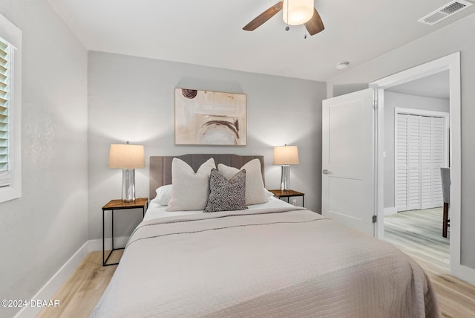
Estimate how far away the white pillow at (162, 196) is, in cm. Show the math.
Edge pixels: (169, 184), (160, 205)
Actual span: about 25.7 cm
Span in the image = sqrt((169 - 160)^2 + (205 - 184)^2) = 23 px
Focal length: about 220 px
Distance from the camera = focal length * actual span / span in the image = 220 * 25.7 / 23 = 245.8 cm
